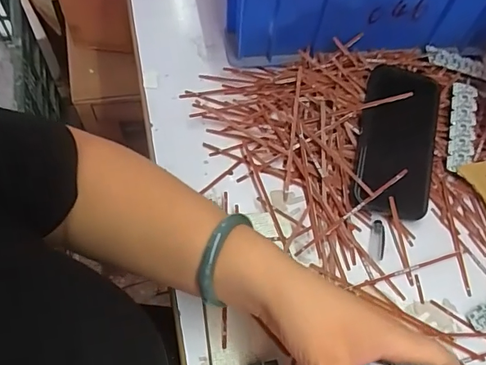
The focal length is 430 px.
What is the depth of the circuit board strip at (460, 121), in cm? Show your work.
Endpoints: (463, 82), (456, 172)
Real size ~ 10.1 cm
Size in pixels = sqrt((463 - 456)**2 + (172 - 82)**2) = 90 px
Depth = focal length * real size / size in pixels = 430 * 10.1 / 90 = 48.3 cm
